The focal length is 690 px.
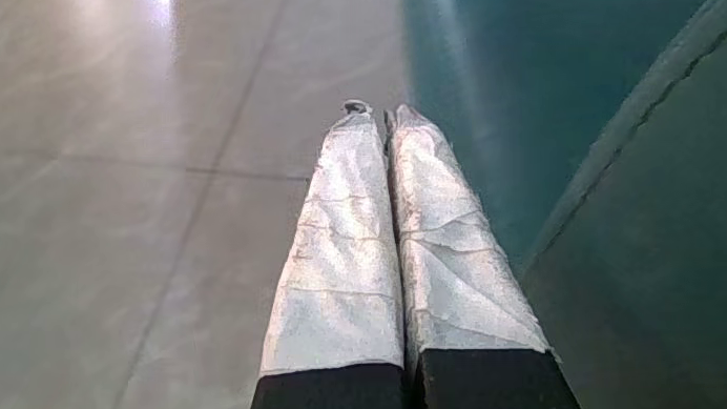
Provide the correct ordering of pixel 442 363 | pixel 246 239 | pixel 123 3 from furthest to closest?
pixel 123 3, pixel 246 239, pixel 442 363

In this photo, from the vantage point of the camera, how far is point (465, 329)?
3.37 inches

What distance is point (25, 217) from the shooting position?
41.09 inches

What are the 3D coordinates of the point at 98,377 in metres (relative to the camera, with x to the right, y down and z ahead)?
(-0.335, 0.219, 0.857)

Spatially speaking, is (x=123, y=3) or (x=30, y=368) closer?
(x=30, y=368)

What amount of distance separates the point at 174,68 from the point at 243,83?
0.492ft

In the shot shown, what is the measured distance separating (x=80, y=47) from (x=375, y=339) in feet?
4.769

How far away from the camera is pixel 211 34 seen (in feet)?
4.590

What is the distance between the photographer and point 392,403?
7.6cm

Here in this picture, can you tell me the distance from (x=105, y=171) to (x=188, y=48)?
370mm

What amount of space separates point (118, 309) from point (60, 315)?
7.9 centimetres

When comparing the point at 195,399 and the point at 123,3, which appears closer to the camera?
the point at 195,399

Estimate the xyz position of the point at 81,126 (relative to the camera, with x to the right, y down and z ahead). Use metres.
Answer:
(-0.505, -0.139, 1.193)

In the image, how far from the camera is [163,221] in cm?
103.9

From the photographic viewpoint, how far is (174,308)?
3.045 feet

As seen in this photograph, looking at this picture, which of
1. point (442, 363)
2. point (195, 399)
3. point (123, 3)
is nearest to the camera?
point (442, 363)

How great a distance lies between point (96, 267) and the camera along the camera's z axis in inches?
38.46

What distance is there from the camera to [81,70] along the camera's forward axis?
4.299 feet

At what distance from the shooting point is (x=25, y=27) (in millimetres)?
1421

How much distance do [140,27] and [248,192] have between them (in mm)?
574

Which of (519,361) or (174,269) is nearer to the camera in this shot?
(519,361)

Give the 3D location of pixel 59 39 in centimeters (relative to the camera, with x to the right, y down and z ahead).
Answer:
(-63.9, -34.7, 138.8)

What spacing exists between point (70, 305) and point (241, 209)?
0.922ft
